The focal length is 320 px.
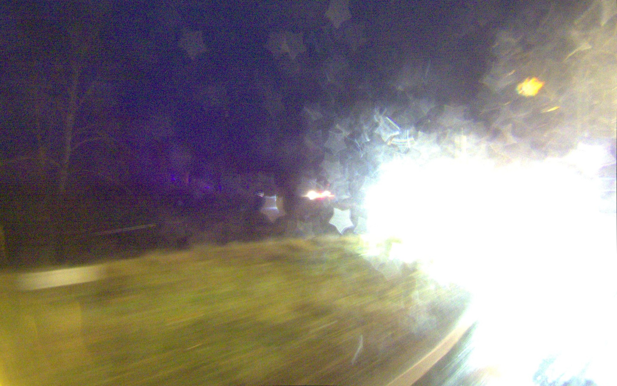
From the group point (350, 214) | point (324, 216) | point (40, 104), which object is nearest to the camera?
point (40, 104)

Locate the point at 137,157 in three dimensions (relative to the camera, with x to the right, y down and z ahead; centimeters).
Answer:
(-1342, -248, 2567)

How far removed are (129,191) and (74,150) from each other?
4808mm

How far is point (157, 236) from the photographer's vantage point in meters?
36.0

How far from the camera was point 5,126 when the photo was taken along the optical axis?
69.6 feet

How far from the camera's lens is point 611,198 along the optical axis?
20369 millimetres

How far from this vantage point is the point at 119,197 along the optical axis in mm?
24942

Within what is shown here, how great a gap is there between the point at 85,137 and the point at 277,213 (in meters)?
20.4

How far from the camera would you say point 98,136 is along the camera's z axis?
75.3 ft

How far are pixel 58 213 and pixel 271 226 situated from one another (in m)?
18.3

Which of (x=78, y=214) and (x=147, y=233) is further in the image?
(x=147, y=233)

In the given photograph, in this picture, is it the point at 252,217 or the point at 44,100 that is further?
the point at 252,217

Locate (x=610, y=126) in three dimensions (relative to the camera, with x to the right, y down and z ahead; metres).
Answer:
(14.11, -2.77, 14.70)

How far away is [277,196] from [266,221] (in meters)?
24.3

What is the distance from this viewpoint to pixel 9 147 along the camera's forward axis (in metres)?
21.0

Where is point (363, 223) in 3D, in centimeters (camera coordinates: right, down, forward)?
(444, 247, 2403)

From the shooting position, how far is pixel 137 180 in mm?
21961

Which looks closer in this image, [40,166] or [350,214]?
[40,166]

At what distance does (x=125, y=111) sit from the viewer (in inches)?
832

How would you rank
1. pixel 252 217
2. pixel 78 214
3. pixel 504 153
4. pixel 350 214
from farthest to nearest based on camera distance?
pixel 504 153
pixel 252 217
pixel 350 214
pixel 78 214

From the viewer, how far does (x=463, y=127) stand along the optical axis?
37.4 ft

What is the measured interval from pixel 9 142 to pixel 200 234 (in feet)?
57.6

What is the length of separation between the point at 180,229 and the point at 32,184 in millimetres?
19678
